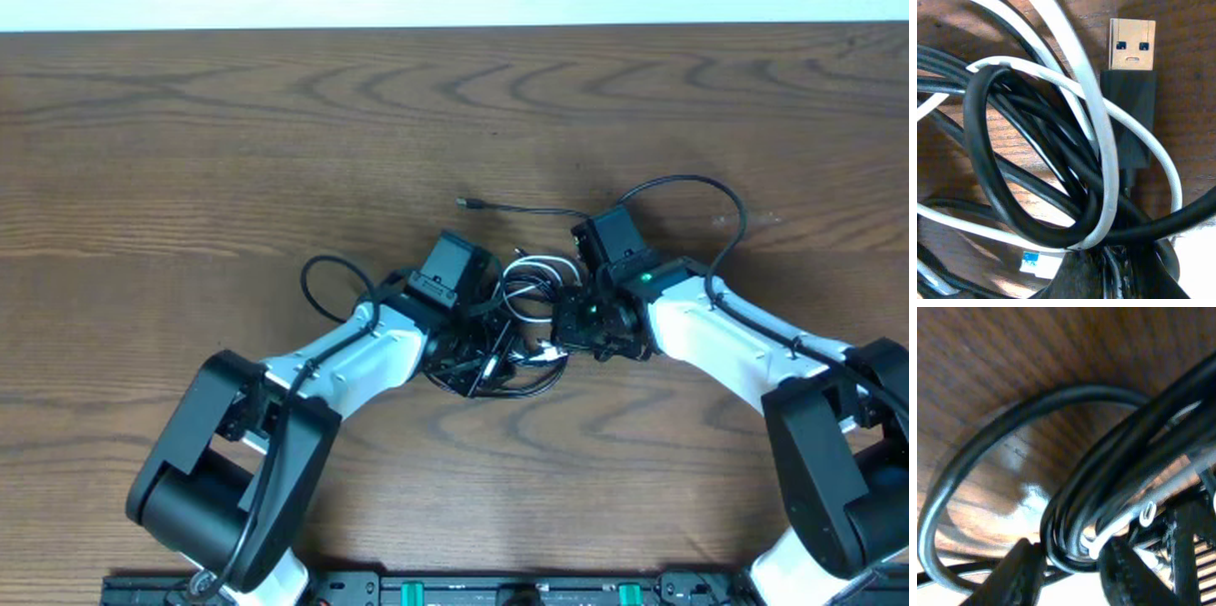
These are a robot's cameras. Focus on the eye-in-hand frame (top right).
In the wrist camera view, aligning the jaws with the USB plug at (1132, 45) takes a move of 9 mm to the right and 66 mm up.
